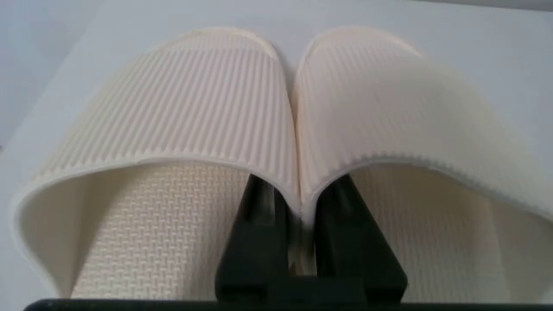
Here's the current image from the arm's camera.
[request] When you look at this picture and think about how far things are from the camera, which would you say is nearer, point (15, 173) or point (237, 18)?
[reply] Point (15, 173)
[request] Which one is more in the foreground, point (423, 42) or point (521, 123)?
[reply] Point (521, 123)
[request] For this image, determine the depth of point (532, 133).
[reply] 179mm
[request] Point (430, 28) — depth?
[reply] 217mm
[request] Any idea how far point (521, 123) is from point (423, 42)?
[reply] 85mm
